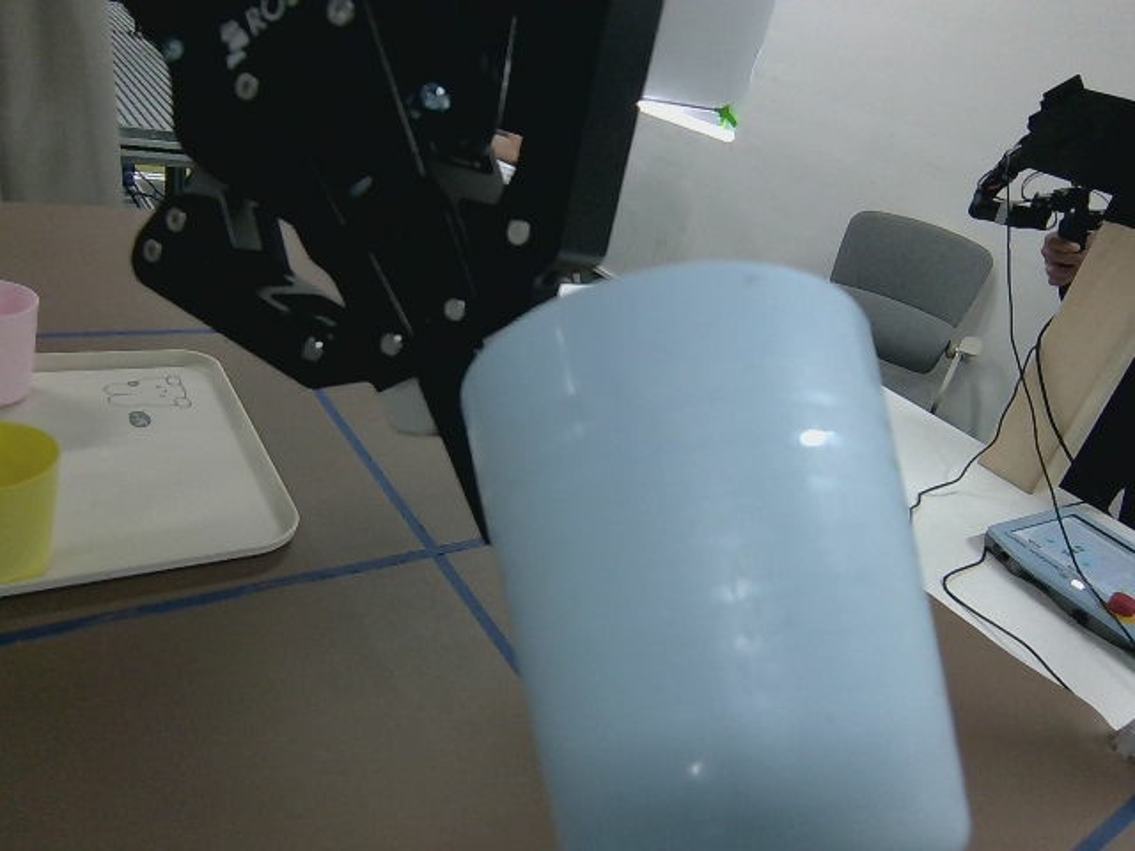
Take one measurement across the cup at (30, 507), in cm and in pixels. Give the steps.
Real size ≈ 9.4 cm
Endpoints: (30, 426), (30, 577)
Size in the image = 577 − 426 = 151 px
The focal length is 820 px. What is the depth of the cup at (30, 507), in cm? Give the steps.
Depth = focal length × real size / size in the image = 820 × 9.4 / 151 = 51.0 cm
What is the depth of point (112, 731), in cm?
43.3
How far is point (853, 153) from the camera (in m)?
2.836
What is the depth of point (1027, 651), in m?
0.881
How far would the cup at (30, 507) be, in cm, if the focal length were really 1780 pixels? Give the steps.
Depth = focal length × real size / size in the image = 1780 × 9.4 / 151 = 110.8 cm
